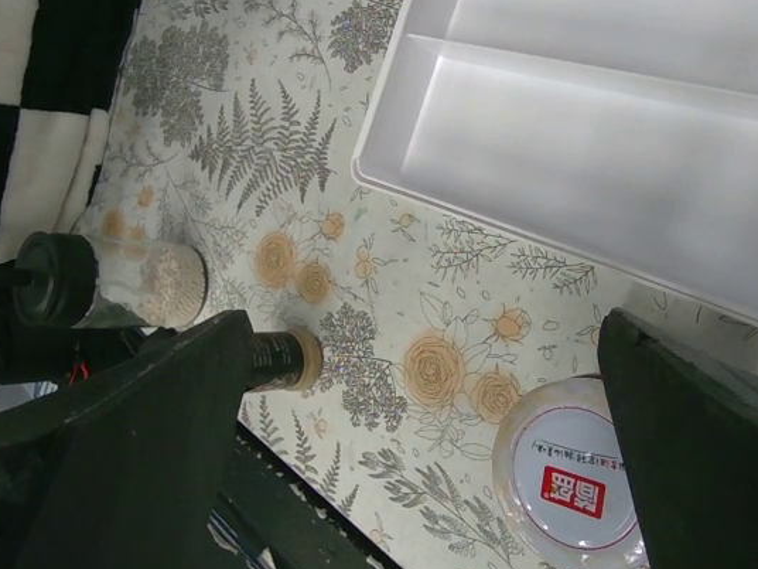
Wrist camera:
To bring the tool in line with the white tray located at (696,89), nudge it right.
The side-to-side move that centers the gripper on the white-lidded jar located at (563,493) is 5 cm to the right.
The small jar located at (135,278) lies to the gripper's left.
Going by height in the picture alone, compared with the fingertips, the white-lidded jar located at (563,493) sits lower.
